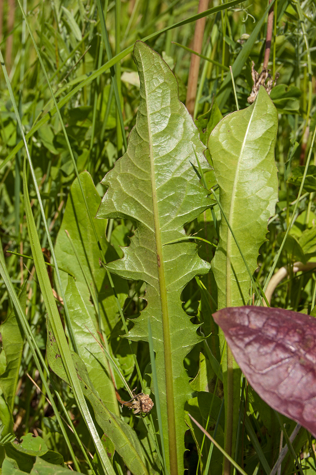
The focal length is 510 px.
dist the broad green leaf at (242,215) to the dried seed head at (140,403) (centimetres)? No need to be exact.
about 10 cm
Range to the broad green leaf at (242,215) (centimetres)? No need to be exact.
about 23 cm
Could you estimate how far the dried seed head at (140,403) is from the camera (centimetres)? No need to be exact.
about 23 cm
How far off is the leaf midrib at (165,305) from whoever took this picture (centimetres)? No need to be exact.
about 23 cm
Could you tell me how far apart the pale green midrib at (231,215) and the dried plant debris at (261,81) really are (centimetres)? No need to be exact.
about 8 cm
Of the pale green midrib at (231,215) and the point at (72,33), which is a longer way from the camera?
the point at (72,33)
